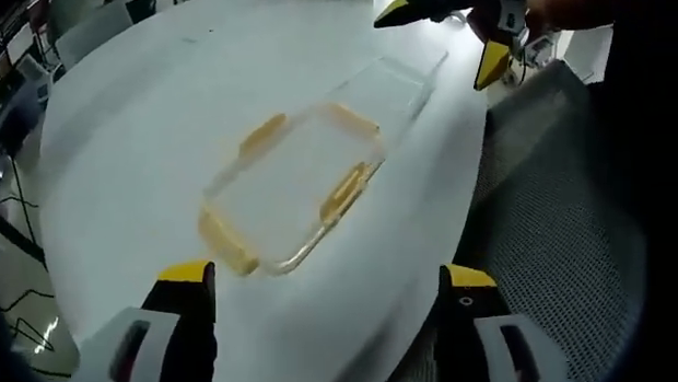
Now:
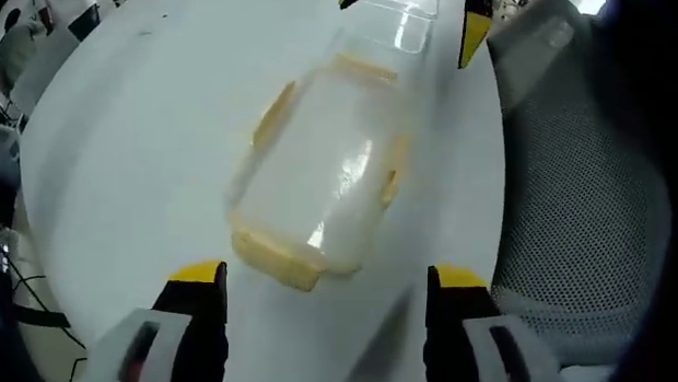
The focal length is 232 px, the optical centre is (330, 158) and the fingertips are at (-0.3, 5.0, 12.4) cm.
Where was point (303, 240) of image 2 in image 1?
[253, 236]
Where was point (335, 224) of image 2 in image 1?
[284, 231]
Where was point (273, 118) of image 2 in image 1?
[260, 140]
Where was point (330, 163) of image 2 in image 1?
[296, 185]
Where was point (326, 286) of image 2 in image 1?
[259, 276]
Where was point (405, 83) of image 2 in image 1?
[386, 136]
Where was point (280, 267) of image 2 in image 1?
[228, 250]
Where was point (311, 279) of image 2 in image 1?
[246, 265]
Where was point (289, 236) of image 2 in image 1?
[243, 230]
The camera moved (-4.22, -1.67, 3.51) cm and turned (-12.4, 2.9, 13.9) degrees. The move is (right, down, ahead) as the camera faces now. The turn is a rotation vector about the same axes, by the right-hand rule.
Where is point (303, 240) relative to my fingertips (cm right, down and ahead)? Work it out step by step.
Match in image 1: (253, 236)
Lens distortion: too large to triangulate
Depth by eye: about 15.5 cm
Right of the camera: about -1.9 cm
Down from the camera: about 5.7 cm
Offset = (right, down, depth) - fingertips = (-1.9, 5.7, 15.5) - (-0.3, 5.0, 12.4) = (-1.6, 0.7, 3.1) cm
Between the fingers? no
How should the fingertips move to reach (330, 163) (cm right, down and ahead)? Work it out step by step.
Match in image 1: (296, 185)
Lens distortion: small
Without the rotation = (296, 185) rotated by (12.4, -2.9, -13.9) degrees = (286, 144)
Shift in x = 286 - 330 = -44 px
Pixels from centre = 286 - 330 = -44 px
Depth = (focal length * move right - pixels from centre * move ahead) / shift = (232 * (-4.22) - (-44) * 3.51) / (-44) = (-979.04 - (-154.44)) / (-44) = -824.6 / (-44) = 18.7 cm
Right of the camera = (x - centre x) * depth / focal length = (330 - 330) * 18.7 / 232 = 0.0 cm
Down from the camera = (y - centre y) * depth / focal length = (163 - 158) * 18.7 / 232 = 0.4 cm
Offset = (right, down, depth) - fingertips = (0.0, 0.4, 18.7) - (-0.3, 5.0, 12.4) = (0.3, -4.6, 6.3) cm
Between the fingers? no
